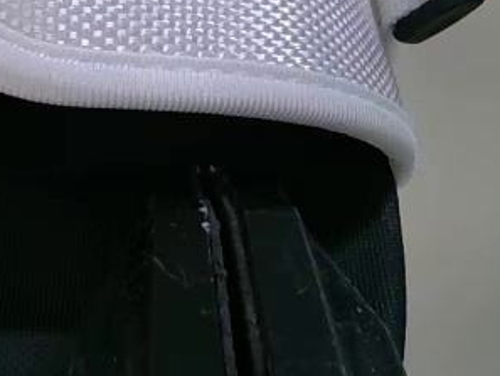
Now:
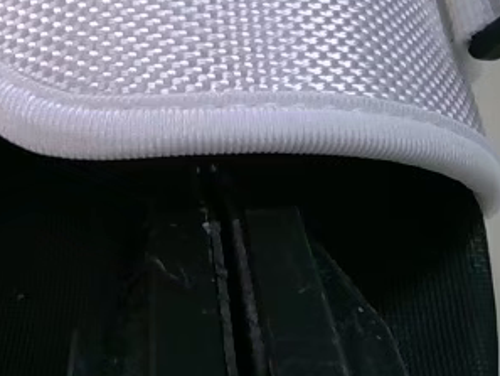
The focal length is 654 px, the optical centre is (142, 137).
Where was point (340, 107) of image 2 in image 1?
[278, 76]
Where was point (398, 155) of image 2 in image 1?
[321, 127]
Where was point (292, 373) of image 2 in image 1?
on the gripper
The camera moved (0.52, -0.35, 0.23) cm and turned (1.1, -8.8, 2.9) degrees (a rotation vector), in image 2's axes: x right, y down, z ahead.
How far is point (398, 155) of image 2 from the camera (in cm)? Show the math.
Same point in image 1: (321, 127)
Lens distortion: small
Without the rotation = (321, 127) rotated by (-1.1, 8.8, -2.9) degrees = (434, 127)
Shift in x = 434 - 398 = 36 px
Pixels from centre = 434 - 142 = 292 px
Depth = (focal length · move right - pixels from centre · move ahead) / shift = (654 · 0.52 - 292 · 0.23) / 36 = (340.08 - 67.16) / 36 = 272.92 / 36 = 7.6 cm
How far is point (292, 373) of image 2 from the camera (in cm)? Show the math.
Same point in image 1: it moves with the camera, so can't triangulate
Depth ≈ 5.7 cm
